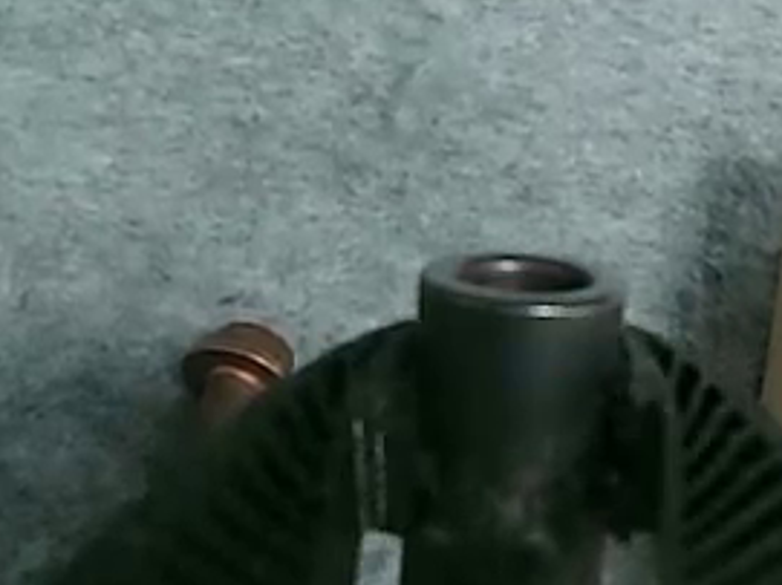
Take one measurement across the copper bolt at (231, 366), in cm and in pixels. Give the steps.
Actual span ≈ 1.8 cm
Edge pixels: (190, 396), (274, 335)
Span in pixels = √((274 − 190)² + (396 − 335)²) = 104 px
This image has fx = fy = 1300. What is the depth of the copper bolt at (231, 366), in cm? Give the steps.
Distance from the camera = focal length × actual span ÷ span in pixels = 1300 × 1.8 ÷ 104 = 22.5 cm
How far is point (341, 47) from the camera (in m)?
0.315
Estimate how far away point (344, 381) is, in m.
0.116
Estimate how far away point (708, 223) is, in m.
0.299
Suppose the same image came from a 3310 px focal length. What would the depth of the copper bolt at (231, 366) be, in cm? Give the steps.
Distance from the camera = focal length × actual span ÷ span in pixels = 3310 × 1.8 ÷ 104 = 57.3 cm
